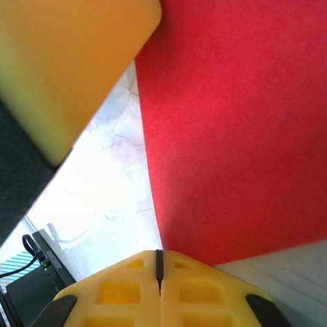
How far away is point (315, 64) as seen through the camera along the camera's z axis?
3.8 cm

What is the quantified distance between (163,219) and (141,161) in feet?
0.066

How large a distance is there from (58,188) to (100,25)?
0.172 m

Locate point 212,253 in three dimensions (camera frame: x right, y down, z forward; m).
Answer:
(0.013, 0.025, 0.073)

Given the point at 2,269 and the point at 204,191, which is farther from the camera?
the point at 2,269

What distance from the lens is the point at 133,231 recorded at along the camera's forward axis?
0.113 metres

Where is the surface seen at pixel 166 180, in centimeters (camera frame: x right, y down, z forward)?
(0.1, 0.5, 7.8)

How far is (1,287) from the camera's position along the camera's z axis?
0.328 m

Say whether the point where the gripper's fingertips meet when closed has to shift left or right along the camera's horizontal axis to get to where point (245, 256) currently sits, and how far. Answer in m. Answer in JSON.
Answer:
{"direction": "right", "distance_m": 0.020}

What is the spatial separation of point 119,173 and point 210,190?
46mm

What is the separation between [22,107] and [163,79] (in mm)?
37

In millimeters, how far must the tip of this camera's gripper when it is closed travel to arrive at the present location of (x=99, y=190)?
50

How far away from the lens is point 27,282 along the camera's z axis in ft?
1.092

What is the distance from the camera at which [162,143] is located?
0.072m

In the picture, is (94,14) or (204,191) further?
(204,191)

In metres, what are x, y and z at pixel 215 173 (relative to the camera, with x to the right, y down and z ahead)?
(0.012, 0.002, 0.061)

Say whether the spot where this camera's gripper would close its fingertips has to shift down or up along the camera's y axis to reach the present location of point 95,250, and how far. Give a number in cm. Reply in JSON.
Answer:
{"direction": "down", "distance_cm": 2.4}

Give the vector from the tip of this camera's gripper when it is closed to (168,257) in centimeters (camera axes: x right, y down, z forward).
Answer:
(0.2, -0.7, -1.1)

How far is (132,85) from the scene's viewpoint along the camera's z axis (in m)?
0.074

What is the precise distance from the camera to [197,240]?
0.077 meters

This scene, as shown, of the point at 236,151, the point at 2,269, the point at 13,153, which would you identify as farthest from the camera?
the point at 2,269

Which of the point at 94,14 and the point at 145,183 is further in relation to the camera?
the point at 145,183

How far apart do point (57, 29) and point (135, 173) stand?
6.2cm

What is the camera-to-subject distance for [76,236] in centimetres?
21.0

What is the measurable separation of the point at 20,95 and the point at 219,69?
35mm

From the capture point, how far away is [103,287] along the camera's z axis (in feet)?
0.221

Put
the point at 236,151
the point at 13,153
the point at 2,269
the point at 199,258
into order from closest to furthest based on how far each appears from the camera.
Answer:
the point at 13,153, the point at 236,151, the point at 199,258, the point at 2,269
